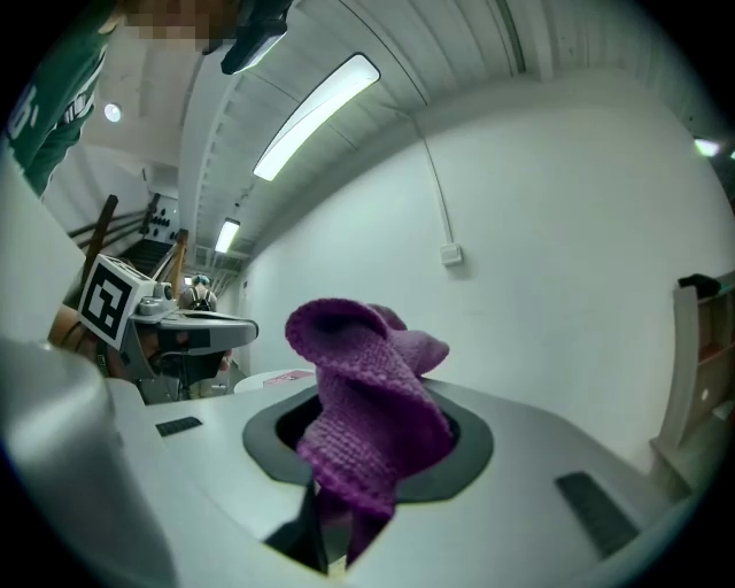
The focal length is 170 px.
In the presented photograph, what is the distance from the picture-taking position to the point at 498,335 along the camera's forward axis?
0.553m

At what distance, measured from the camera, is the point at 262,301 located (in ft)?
7.148

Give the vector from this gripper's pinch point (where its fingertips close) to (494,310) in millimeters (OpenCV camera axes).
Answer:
(491, 22, 471)

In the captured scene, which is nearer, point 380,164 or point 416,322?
point 416,322

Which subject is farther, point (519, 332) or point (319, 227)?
point (319, 227)

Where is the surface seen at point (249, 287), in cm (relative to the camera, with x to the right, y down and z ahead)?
(-210.1, -6.2, 272.7)

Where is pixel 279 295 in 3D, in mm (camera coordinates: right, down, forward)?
(-983, 50, 1801)

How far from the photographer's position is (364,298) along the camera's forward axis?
1008mm

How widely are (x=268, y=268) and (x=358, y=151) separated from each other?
181.2cm

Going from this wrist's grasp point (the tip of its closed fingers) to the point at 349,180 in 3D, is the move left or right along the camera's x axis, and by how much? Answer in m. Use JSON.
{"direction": "left", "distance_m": 0.143}

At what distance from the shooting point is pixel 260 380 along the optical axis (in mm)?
710

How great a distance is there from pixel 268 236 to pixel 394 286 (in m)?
2.372

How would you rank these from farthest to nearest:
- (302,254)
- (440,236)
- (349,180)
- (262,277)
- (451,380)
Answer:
(262,277)
(302,254)
(349,180)
(440,236)
(451,380)

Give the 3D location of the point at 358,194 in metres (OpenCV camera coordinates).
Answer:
(-0.068, -0.705, 1.167)

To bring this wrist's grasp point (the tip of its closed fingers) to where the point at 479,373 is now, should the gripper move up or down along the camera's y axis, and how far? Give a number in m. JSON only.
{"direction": "down", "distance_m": 0.272}

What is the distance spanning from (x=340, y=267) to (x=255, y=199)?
1.729 m

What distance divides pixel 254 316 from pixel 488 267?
291.5 cm

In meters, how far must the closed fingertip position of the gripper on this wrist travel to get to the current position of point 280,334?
1.879

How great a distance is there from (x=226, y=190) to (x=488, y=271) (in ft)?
8.640

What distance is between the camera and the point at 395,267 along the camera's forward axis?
0.900 m

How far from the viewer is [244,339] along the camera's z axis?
158mm

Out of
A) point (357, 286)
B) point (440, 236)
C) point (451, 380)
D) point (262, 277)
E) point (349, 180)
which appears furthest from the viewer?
point (262, 277)

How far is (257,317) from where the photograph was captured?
2262 mm

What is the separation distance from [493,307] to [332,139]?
1.710 meters

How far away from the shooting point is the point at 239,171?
1.358 m

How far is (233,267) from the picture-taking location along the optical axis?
3.589 metres
